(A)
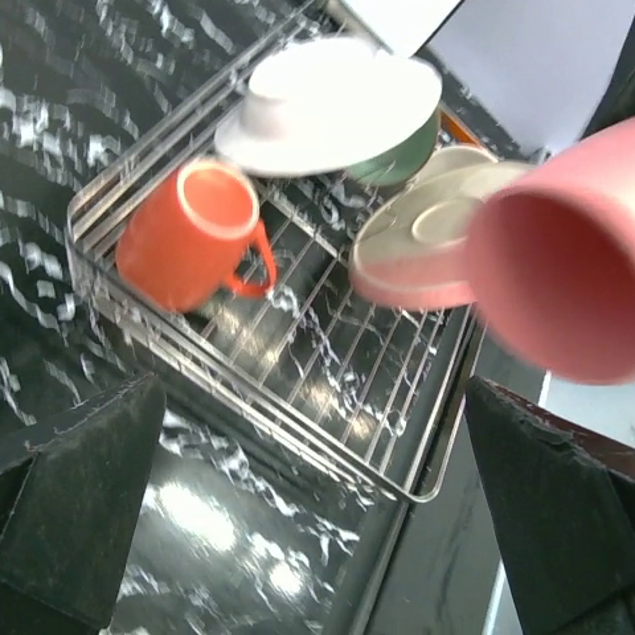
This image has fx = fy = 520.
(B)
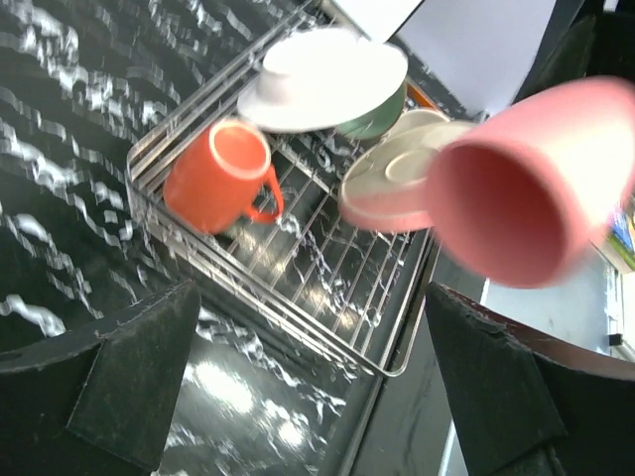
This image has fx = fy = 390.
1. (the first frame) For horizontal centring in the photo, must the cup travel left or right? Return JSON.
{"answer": "right"}
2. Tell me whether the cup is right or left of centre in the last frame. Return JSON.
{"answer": "left"}
